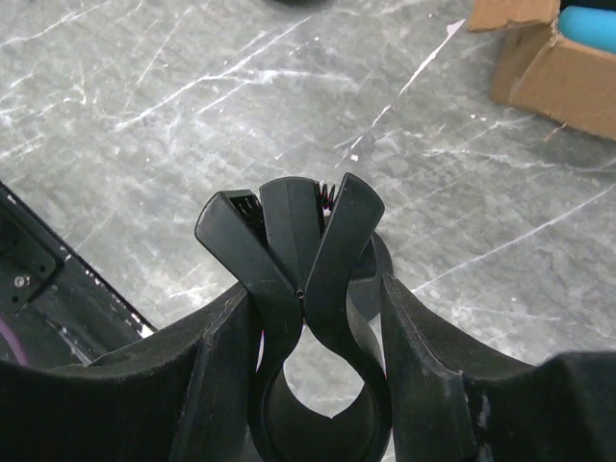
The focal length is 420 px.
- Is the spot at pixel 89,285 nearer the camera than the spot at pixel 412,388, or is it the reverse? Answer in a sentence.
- The spot at pixel 412,388 is closer.
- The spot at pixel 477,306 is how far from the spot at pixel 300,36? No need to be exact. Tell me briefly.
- roughly 0.32 metres
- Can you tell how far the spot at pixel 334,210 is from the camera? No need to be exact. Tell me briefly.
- About 0.12 metres from the camera.
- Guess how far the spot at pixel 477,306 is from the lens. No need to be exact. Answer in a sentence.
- I'd estimate 0.38 metres.
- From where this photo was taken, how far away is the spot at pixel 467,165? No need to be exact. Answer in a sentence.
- The spot at pixel 467,165 sits about 0.39 metres away.
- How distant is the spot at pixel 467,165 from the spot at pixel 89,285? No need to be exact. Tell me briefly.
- Best guess: 0.39 metres.
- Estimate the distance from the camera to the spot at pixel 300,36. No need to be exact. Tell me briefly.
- Approximately 0.42 metres.
